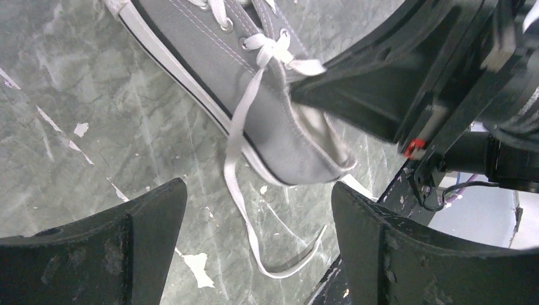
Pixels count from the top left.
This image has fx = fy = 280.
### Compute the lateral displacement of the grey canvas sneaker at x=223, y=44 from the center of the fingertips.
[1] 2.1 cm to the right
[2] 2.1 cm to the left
2

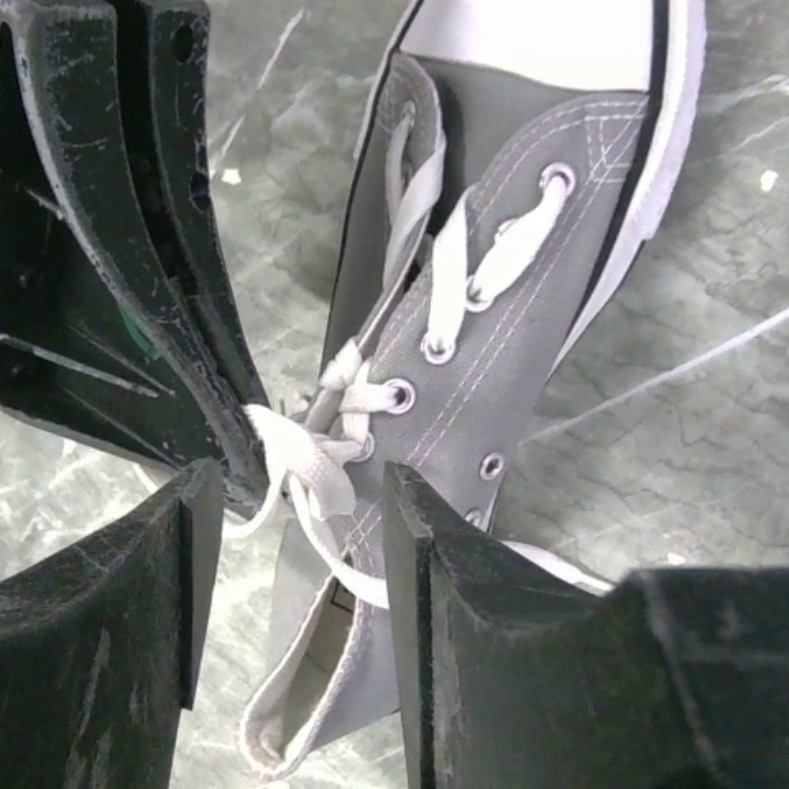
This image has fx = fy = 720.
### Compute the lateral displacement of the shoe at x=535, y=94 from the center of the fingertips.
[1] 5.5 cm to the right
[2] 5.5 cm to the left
1

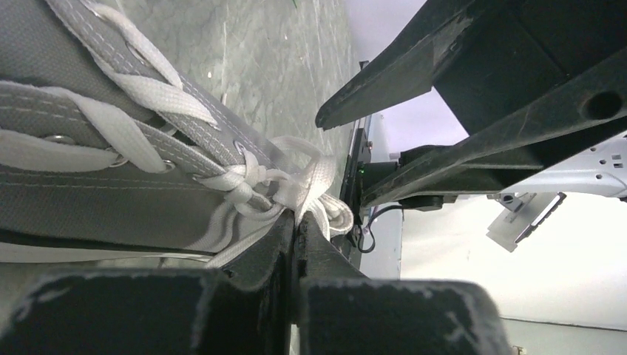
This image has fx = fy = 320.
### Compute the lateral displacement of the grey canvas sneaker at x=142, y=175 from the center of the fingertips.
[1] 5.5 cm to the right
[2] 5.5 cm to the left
2

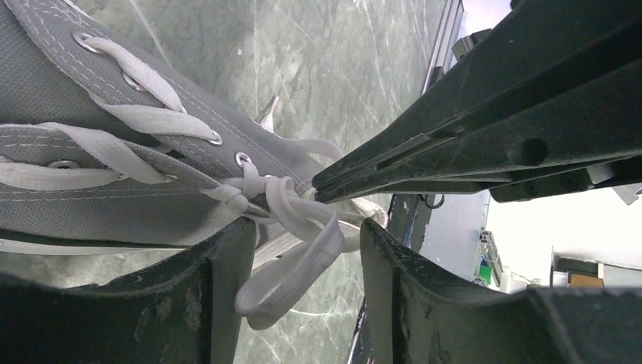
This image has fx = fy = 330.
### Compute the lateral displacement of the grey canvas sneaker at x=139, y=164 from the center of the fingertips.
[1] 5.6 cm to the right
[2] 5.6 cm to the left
2

